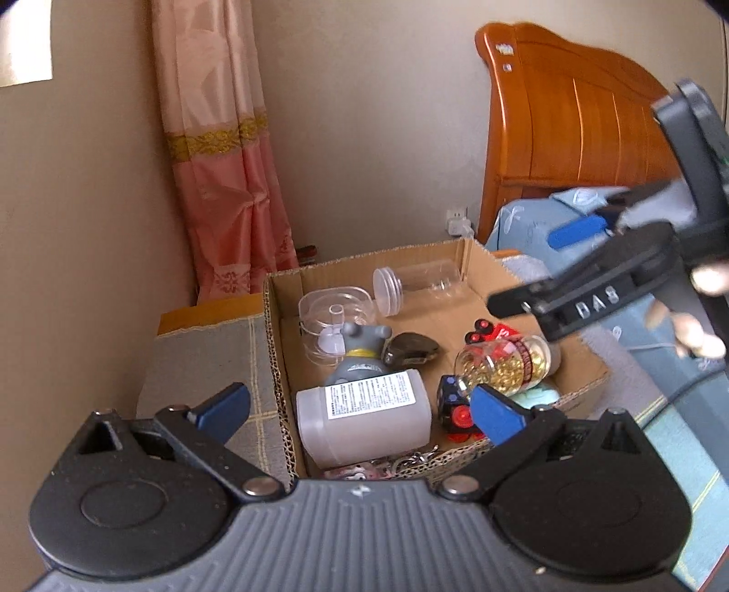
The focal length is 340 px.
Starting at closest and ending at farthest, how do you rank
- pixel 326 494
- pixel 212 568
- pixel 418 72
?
pixel 212 568
pixel 326 494
pixel 418 72

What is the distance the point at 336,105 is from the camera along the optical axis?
0.878 meters

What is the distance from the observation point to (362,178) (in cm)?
103.4

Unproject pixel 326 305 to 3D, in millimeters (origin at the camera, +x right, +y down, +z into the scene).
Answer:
(-33, 0, 332)

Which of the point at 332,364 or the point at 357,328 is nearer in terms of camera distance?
the point at 357,328

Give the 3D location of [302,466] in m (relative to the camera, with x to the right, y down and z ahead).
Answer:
(-0.035, 0.098, 0.188)

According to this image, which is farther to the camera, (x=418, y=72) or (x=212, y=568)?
(x=418, y=72)

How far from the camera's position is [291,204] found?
40.27 inches

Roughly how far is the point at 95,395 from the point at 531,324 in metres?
0.477

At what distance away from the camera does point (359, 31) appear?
74.6 centimetres

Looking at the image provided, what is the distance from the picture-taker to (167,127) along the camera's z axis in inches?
20.83

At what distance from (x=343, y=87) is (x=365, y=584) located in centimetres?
105.8

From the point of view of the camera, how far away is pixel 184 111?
0.504 m

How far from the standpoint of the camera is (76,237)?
28.5cm

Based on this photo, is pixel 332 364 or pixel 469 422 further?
pixel 332 364

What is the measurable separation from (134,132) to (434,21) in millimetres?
907

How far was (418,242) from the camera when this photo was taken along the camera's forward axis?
123.2 centimetres

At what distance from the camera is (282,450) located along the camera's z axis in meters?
0.265

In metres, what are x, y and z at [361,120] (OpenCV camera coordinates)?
(0.004, -0.560, 0.922)

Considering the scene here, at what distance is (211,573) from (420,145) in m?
1.147

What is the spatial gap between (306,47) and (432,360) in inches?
36.16

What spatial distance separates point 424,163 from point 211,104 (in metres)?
0.740

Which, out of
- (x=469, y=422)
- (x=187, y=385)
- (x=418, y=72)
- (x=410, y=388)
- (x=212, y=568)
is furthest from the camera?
(x=418, y=72)
